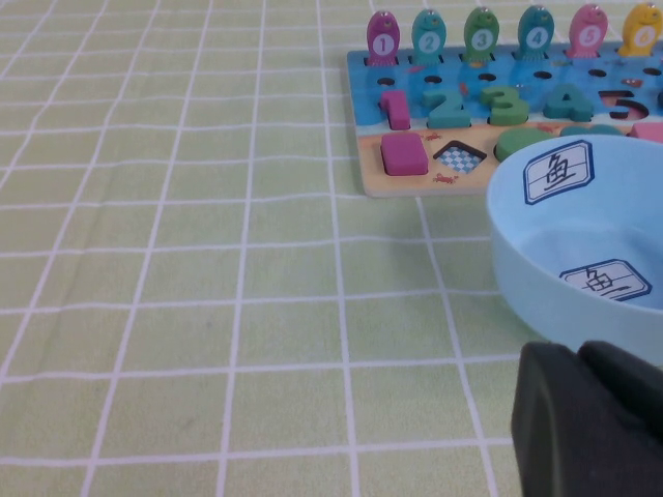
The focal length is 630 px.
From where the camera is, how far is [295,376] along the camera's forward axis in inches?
10.15

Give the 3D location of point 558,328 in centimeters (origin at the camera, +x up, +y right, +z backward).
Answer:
(-3.0, 9.0, -25.2)

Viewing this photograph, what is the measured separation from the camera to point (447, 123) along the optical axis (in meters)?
0.394

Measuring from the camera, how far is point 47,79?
1.513 ft

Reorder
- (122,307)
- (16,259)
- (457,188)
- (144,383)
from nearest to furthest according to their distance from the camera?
(144,383), (122,307), (16,259), (457,188)

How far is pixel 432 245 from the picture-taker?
0.318m

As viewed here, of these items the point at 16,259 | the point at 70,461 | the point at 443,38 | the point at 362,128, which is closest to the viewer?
the point at 70,461

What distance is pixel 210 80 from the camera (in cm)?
45.7

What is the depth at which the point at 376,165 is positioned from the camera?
366 mm

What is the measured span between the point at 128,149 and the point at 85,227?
0.076 metres

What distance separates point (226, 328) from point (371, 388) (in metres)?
0.070

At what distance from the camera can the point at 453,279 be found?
0.300 meters

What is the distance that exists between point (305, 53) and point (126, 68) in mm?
134

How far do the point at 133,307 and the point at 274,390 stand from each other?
81 millimetres

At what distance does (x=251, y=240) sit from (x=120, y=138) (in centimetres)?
13.6

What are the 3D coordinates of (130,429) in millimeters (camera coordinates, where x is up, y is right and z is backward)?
(-66, -77, -241)

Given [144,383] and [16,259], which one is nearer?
[144,383]

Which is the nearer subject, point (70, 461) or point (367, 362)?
point (70, 461)

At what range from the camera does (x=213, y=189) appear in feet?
1.163

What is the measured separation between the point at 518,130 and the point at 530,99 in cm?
4.9

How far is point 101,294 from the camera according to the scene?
0.961 feet

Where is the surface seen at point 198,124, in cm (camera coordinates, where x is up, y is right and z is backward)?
(8.4, -8.7, -41.0)

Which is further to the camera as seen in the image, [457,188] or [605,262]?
[457,188]
